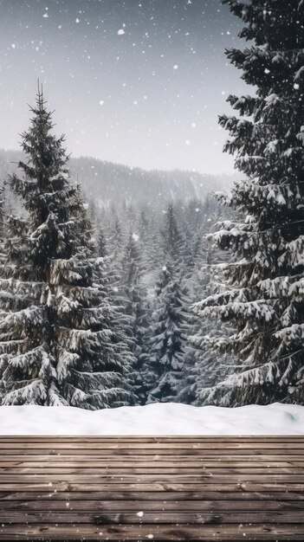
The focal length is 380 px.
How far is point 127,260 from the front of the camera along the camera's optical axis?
40.4 m

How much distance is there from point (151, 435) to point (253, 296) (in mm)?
5177

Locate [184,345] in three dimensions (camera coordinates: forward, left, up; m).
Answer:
(31.95, -2.67, -6.24)

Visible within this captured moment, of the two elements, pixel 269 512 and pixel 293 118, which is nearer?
pixel 269 512

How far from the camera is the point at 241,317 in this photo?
9188mm

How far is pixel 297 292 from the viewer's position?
332 inches

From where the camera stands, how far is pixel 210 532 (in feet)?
9.02

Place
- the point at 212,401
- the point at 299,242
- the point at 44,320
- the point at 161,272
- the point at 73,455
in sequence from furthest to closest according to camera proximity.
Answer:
the point at 161,272
the point at 212,401
the point at 44,320
the point at 299,242
the point at 73,455

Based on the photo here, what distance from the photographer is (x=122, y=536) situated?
2.72 meters

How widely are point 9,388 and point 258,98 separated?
39.7ft

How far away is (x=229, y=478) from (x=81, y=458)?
1594mm

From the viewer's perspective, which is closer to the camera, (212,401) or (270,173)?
(270,173)

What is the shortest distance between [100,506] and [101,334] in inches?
445

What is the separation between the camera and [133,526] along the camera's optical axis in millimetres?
2832

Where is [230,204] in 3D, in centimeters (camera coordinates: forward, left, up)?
(941, -193, 163)

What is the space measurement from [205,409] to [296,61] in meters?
7.91

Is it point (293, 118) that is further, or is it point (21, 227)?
point (21, 227)

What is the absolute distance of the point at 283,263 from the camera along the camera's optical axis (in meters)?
9.10

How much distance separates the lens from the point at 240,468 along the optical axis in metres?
3.90

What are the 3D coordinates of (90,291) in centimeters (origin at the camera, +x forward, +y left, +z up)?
(1379, 221, -73)

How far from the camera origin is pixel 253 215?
9.41m

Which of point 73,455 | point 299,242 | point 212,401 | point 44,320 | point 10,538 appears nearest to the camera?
point 10,538

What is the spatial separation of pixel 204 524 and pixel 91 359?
41.5ft
